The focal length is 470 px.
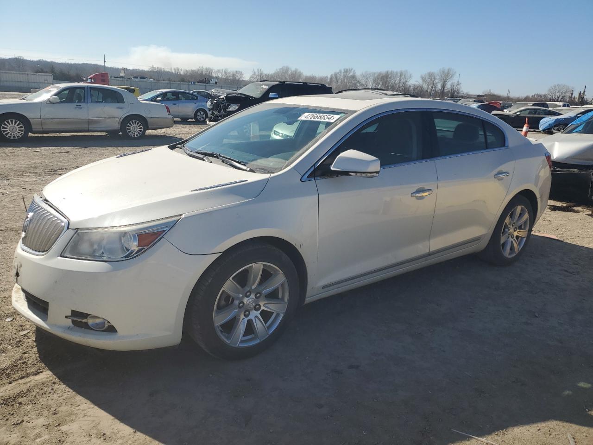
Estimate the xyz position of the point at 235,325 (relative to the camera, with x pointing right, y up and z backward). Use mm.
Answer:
(-398, -670, -3082)

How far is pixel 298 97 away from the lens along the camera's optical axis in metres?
4.62

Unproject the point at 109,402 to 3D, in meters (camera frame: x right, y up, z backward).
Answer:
(-1.07, -1.03, -2.70)

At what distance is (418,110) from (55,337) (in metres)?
3.33

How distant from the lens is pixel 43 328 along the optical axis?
2.79 meters

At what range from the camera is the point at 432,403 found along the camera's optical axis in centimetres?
282

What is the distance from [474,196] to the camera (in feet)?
14.1

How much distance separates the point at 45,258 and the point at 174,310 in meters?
0.81

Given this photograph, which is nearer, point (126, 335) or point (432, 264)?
point (126, 335)

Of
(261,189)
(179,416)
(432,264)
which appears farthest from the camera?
(432,264)

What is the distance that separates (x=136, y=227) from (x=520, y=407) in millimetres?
2491

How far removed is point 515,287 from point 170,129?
16340 millimetres

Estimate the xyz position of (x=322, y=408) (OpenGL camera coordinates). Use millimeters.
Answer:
(148, -1069, -2719)

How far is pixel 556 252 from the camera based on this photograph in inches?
218

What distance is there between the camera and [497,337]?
363 cm

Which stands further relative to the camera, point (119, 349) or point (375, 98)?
point (375, 98)

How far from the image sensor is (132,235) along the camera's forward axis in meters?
2.64

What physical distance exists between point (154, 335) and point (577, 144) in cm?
802

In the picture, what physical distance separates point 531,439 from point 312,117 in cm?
267

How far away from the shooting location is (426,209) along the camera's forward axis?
391 centimetres

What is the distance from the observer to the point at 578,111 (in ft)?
80.2

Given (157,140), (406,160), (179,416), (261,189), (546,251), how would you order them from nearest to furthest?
(179,416) → (261,189) → (406,160) → (546,251) → (157,140)

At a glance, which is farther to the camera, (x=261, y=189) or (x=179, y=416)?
(x=261, y=189)
